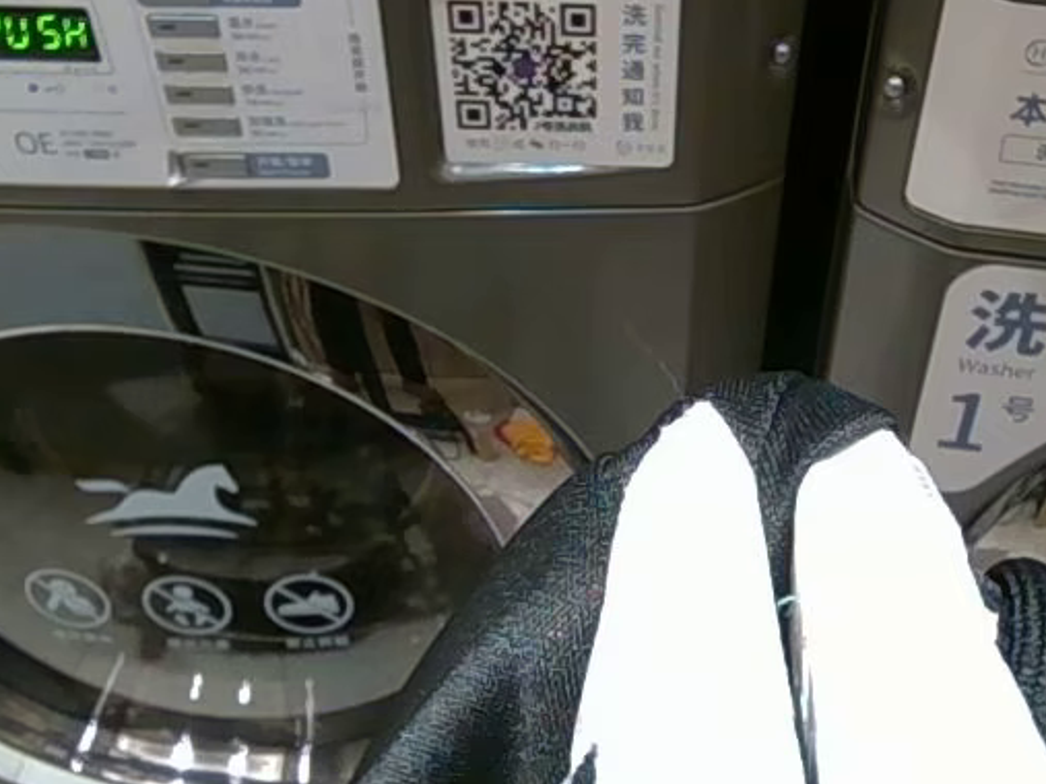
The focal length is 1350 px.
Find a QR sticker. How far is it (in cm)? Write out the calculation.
Pixel: (556, 50)
Edges: (440, 76), (673, 76)
Apparent size = 673 - 440 = 233 px
Actual size ≈ 9.7 cm
Depth = focal length * actual size / apparent size = 1350 * 9.7 / 233 = 56.2 cm
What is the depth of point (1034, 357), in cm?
63.9
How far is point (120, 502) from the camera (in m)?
0.765
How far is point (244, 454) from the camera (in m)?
0.743
